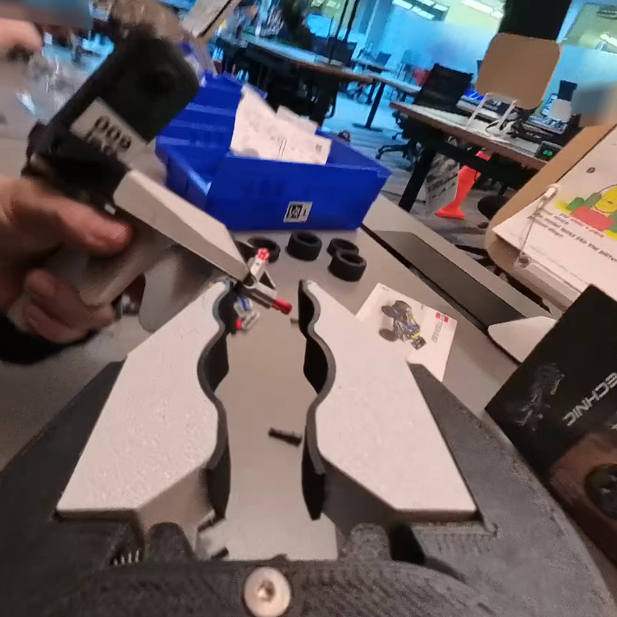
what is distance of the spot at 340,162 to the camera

68.5 centimetres

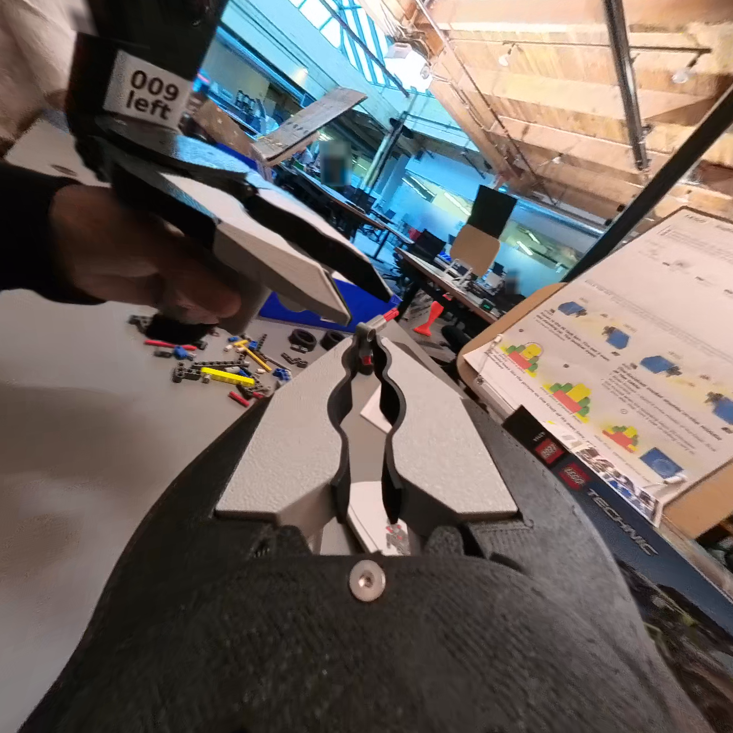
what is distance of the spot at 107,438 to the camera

22.8 centimetres

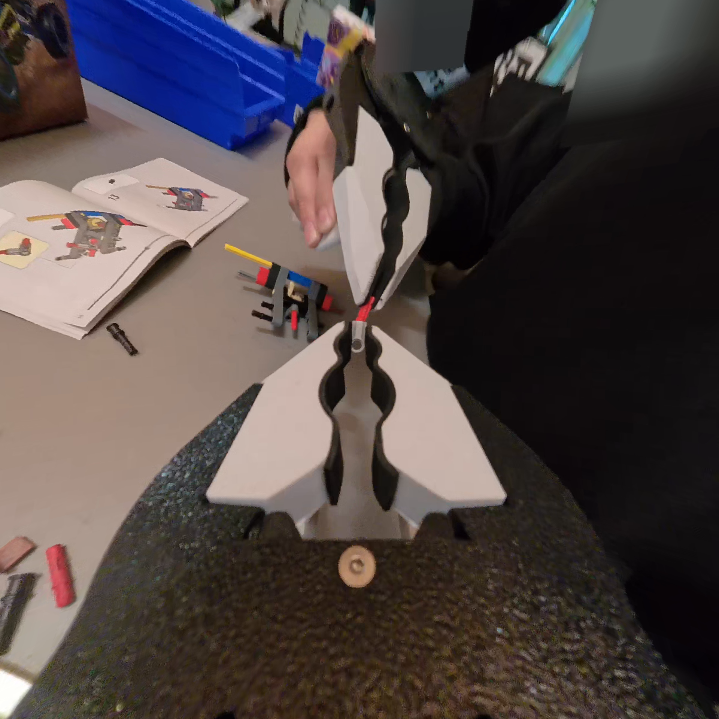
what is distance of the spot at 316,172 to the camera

18.1 centimetres

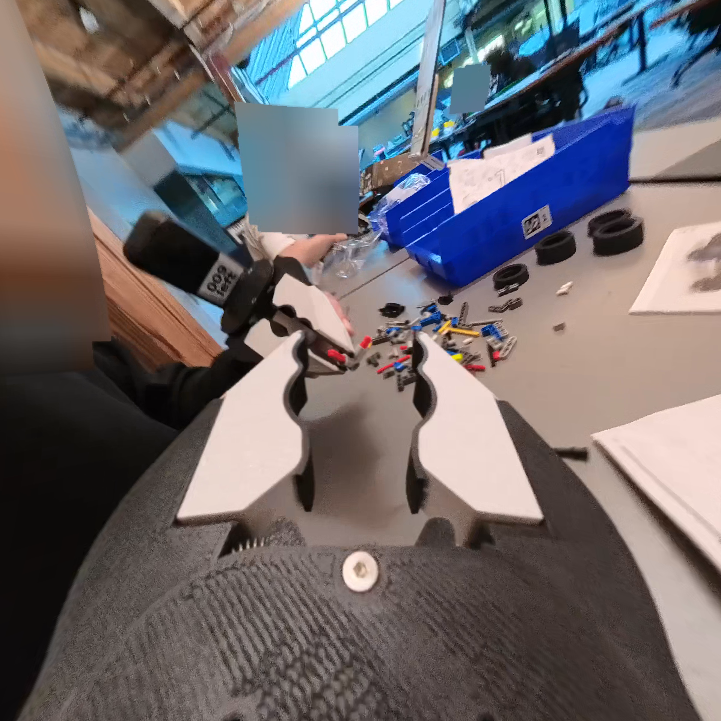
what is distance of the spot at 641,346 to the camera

23.4 centimetres

